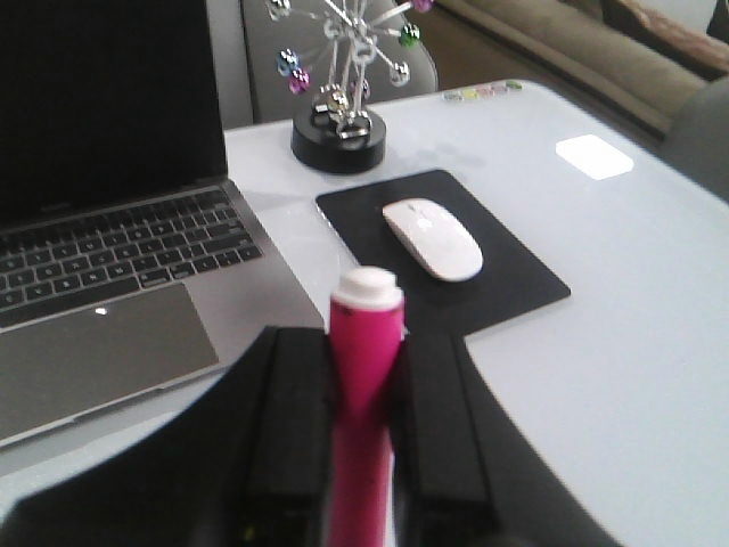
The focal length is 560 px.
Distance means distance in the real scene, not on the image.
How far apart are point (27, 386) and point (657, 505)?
0.409 m

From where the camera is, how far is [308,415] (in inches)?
3.48

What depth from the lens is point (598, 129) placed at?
0.754 m

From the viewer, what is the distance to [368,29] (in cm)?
55.1

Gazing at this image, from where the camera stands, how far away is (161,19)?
1.463 ft

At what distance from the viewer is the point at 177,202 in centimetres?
51.0

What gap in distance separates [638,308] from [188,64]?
0.443m

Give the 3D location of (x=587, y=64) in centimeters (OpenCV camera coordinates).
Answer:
(46.9, -38.8, 119.0)

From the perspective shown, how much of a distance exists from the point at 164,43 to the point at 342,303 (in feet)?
1.389

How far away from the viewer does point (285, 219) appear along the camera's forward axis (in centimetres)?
53.0

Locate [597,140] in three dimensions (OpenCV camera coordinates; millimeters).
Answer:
(300, -139, 728)

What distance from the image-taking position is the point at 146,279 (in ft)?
1.429

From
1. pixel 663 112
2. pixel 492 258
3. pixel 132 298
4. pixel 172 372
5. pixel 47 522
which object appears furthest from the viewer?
pixel 663 112

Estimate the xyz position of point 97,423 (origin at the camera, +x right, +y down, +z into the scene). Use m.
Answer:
(-0.169, 0.110, 0.355)

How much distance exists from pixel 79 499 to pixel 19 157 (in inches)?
18.14

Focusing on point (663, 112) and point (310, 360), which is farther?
point (663, 112)

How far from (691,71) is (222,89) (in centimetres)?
94.1

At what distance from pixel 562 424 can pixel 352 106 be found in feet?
1.225

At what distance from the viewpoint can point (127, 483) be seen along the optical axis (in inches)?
2.69

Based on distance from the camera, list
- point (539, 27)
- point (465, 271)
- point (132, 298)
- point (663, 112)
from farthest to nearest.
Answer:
1. point (539, 27)
2. point (663, 112)
3. point (465, 271)
4. point (132, 298)

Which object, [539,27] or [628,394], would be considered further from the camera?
[539,27]

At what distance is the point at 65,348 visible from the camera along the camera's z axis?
38.2 cm

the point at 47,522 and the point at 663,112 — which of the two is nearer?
the point at 47,522
